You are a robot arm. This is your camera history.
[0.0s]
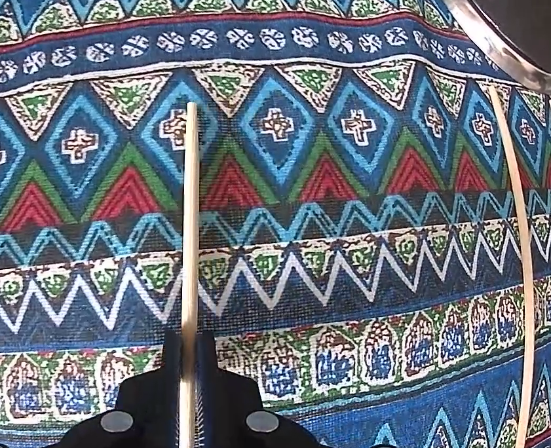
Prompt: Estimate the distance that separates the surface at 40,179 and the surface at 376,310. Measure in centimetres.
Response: Approx. 13.9cm

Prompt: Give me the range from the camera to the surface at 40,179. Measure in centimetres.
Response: Approx. 13.3cm

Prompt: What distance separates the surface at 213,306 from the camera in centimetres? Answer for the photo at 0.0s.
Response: Approx. 14.1cm

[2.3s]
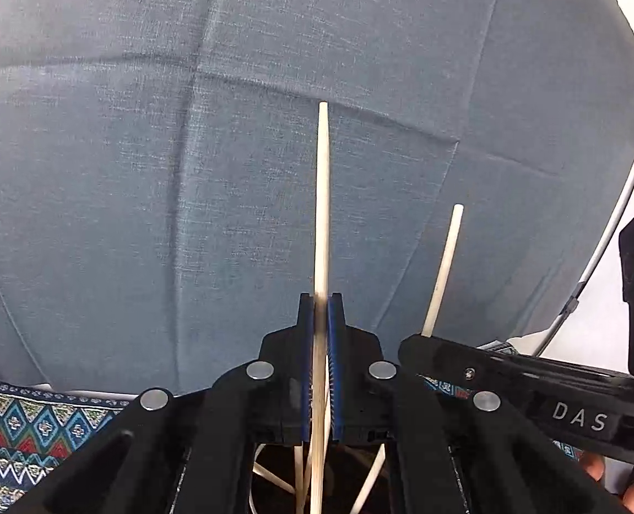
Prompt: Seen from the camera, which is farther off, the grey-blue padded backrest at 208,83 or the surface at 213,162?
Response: The surface at 213,162

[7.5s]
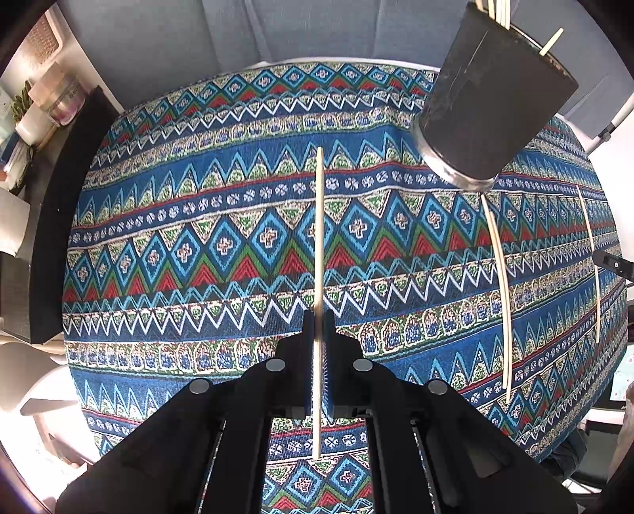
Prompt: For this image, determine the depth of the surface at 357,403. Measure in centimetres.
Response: Approx. 6.2cm

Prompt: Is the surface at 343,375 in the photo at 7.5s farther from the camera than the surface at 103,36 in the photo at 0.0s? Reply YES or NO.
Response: NO

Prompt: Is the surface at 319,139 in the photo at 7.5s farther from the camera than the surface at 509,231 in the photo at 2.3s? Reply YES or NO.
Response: NO

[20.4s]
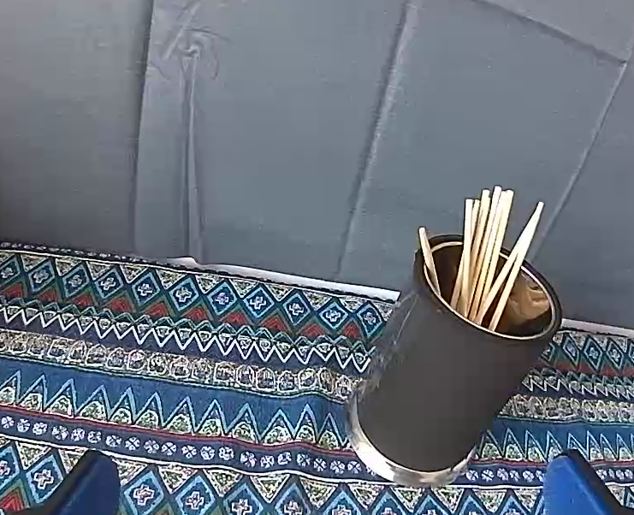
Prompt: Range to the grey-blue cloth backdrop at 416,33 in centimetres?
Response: Approx. 38.4cm

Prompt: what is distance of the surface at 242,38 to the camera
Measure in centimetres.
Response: Approx. 39.0cm

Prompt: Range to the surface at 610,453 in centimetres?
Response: Approx. 46.0cm

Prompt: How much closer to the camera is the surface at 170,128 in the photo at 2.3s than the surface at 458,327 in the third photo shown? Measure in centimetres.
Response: 5.5cm

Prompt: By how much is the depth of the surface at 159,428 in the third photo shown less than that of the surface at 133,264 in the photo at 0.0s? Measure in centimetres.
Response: 9.3cm

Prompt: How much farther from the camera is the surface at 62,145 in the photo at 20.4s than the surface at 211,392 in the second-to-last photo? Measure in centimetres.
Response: 38.2cm

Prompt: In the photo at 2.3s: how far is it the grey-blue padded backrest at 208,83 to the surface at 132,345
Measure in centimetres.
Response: Approx. 20.7cm

